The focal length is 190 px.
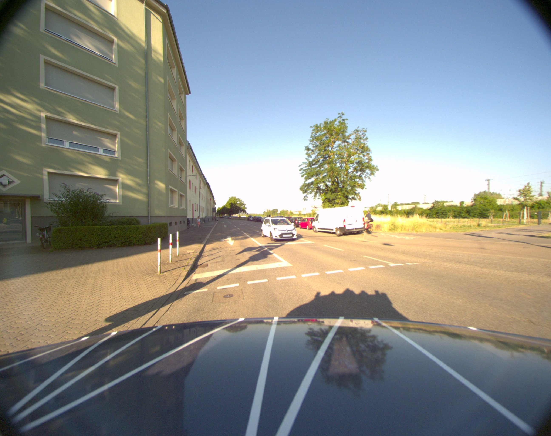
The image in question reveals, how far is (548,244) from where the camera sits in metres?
10.0

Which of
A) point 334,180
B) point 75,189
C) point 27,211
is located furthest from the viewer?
point 334,180

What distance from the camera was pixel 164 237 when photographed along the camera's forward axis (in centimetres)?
1361

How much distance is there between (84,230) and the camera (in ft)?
28.4

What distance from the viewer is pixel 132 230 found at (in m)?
9.98

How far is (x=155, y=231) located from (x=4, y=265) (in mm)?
5345

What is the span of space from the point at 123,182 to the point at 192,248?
22.8 feet

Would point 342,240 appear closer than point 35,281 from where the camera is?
No

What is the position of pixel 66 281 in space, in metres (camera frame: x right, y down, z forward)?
(-5.64, 1.64, 5.20)

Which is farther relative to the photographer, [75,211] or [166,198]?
[166,198]

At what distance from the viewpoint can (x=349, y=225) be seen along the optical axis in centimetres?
1569

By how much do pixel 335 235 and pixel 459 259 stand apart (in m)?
10.1

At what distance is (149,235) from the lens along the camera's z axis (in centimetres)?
1061

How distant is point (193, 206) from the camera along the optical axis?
31200 millimetres

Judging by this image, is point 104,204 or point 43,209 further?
point 104,204

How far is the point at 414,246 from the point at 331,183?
16.1 metres

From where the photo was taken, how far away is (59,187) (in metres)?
10.6

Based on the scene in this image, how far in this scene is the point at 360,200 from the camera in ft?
101

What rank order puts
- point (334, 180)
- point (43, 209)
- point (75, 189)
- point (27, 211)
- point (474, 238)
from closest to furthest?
point (43, 209) → point (27, 211) → point (75, 189) → point (474, 238) → point (334, 180)

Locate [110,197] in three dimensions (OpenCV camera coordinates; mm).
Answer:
(-10564, -1427, 12299)

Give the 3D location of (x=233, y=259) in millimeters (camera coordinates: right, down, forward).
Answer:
(-1770, 1605, 7869)

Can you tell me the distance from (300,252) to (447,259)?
18.7 ft

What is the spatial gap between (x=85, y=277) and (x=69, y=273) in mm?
894
